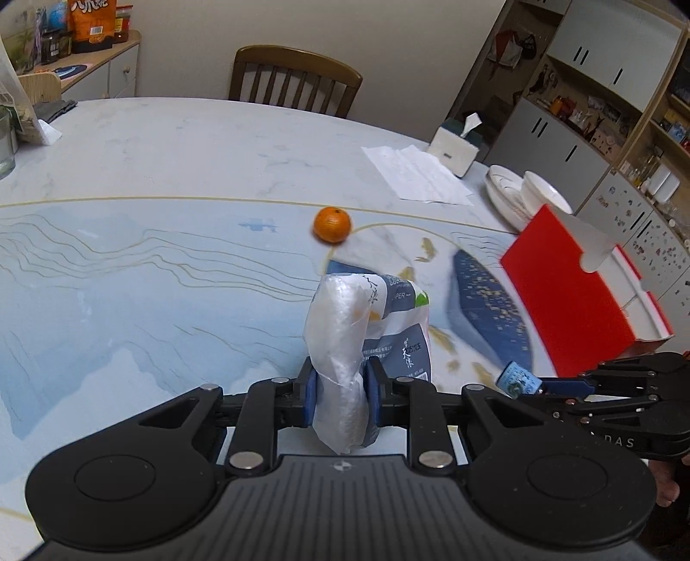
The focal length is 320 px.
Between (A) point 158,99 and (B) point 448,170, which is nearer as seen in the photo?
(A) point 158,99

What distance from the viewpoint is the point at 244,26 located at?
31.07 inches

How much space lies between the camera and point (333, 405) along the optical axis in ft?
0.41

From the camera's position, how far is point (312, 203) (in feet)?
1.16

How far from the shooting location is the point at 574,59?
4.762 feet

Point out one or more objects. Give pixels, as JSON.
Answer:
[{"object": "tissue pack", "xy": [370, 332]}]

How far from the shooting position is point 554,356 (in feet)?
1.03

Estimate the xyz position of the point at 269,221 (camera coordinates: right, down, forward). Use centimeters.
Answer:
(-7.2, -6.6, 31.1)

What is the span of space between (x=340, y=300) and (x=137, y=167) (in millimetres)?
328

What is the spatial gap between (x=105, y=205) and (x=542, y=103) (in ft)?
9.61

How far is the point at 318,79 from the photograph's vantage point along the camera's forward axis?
3.252 feet

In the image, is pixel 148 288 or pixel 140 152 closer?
pixel 148 288

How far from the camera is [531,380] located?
0.690ft

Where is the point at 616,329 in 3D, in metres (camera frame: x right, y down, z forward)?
(0.279, 0.043, 0.238)

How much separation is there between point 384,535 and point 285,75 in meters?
1.25

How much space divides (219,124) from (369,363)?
1.447ft

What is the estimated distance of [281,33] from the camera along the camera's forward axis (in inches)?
33.36
